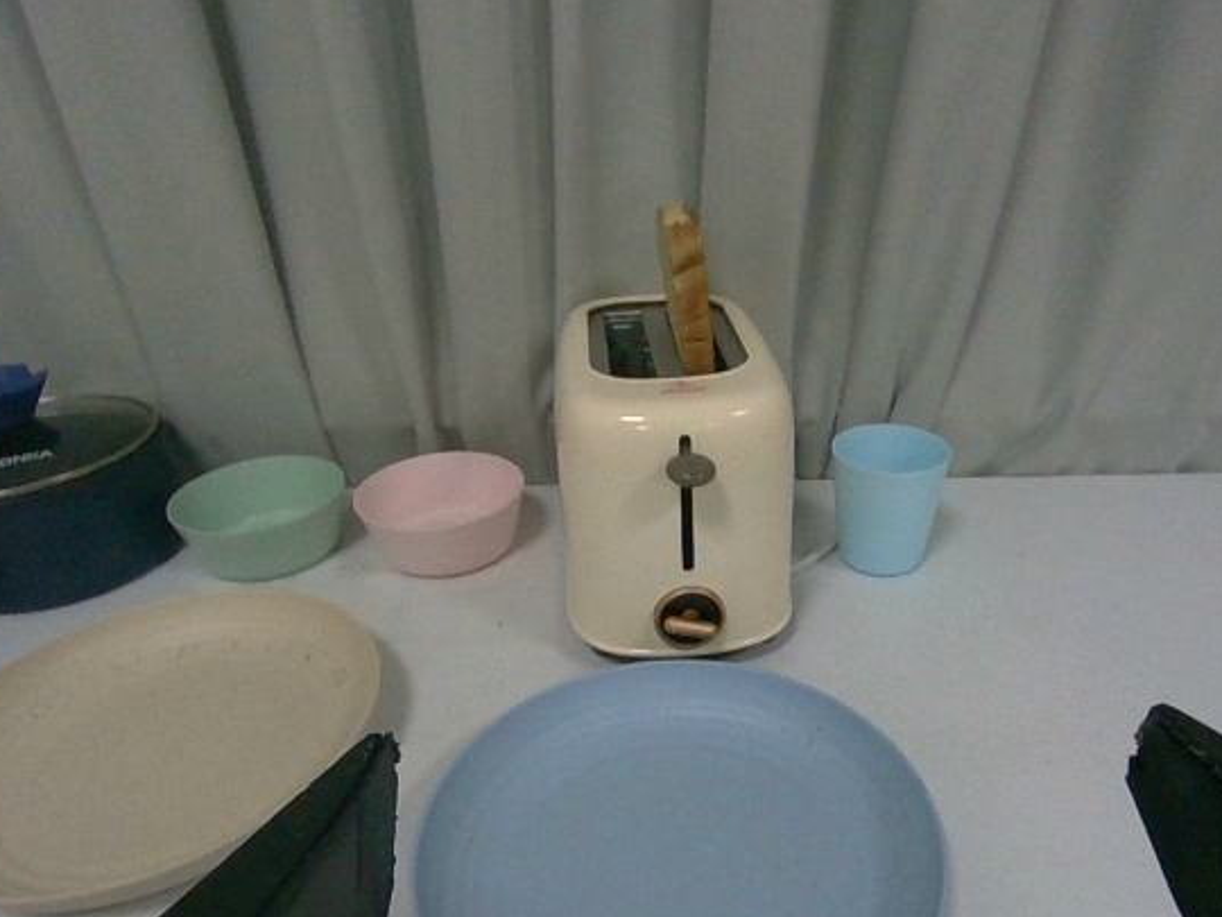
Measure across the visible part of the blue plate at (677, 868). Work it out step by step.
Actual size ≈ 22.0 cm
Opposite edges: (415, 866), (944, 866)
Apparent size = 944 - 415 = 529 px
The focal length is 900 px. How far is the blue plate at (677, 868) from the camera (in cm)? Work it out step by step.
Depth = focal length * actual size / apparent size = 900 * 22.0 / 529 = 37.4 cm
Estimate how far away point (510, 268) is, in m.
0.605
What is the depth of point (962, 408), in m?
0.677
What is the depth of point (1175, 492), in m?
0.691
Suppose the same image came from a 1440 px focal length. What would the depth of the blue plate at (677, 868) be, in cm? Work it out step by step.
Depth = focal length * actual size / apparent size = 1440 * 22.0 / 529 = 59.9 cm
